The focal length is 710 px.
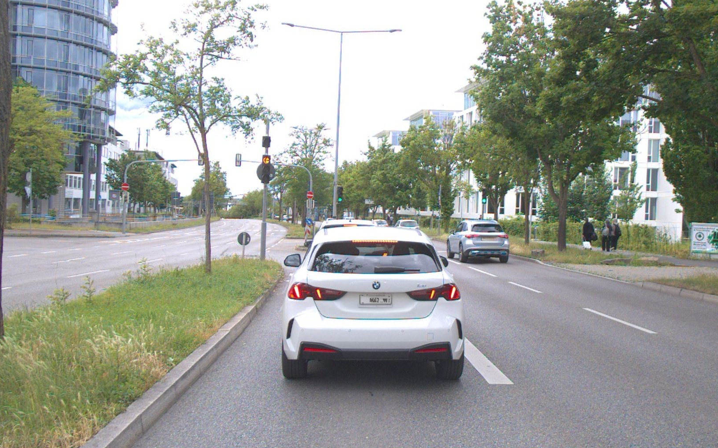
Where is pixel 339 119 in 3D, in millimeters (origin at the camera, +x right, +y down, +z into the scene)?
(-1041, -5459, 38871)

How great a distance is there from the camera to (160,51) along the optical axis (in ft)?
52.0

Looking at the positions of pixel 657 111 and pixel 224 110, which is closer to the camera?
pixel 224 110

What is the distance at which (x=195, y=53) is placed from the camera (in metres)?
15.6

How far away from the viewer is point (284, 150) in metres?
78.7

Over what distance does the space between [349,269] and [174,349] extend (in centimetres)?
239

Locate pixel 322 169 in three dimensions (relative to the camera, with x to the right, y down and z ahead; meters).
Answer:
(-3.39, -4.74, 65.73)

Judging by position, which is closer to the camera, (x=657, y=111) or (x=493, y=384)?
(x=493, y=384)

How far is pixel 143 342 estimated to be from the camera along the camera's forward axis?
23.2 ft

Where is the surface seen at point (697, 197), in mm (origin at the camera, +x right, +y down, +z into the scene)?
(15265, -1123, 31906)

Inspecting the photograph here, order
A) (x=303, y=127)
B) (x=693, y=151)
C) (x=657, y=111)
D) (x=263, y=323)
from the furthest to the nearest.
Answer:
(x=303, y=127), (x=693, y=151), (x=657, y=111), (x=263, y=323)

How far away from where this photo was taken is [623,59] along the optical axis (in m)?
19.6

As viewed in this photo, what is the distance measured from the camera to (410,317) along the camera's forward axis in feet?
21.3

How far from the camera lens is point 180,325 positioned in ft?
29.7

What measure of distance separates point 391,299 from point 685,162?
30889mm

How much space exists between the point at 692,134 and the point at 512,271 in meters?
14.0

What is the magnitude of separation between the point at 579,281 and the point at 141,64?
1226 centimetres

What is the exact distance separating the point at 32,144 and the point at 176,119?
133 feet

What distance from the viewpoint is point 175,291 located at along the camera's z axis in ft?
42.6

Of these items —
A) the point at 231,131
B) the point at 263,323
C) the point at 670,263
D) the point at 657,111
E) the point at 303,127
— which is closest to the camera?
the point at 263,323

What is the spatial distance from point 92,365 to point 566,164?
29017mm

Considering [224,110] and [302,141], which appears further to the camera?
[302,141]

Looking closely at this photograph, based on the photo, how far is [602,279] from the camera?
19848 millimetres
